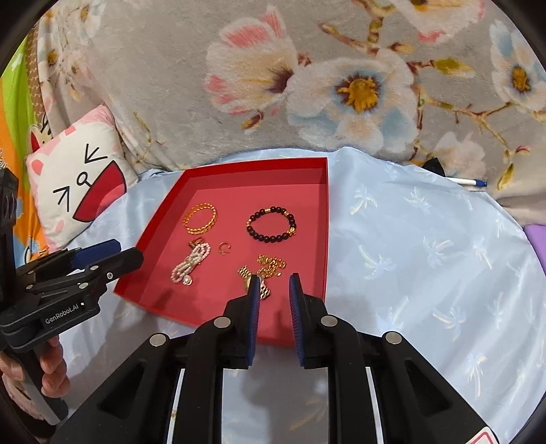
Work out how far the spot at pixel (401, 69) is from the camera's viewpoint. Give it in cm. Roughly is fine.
19 centimeters
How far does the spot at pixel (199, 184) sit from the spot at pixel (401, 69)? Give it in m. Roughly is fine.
0.39 meters
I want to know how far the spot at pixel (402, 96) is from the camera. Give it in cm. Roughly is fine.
23 centimeters
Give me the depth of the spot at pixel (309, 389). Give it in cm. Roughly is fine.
15 centimeters
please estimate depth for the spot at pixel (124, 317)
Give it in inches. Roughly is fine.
9 inches
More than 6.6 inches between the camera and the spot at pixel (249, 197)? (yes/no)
yes
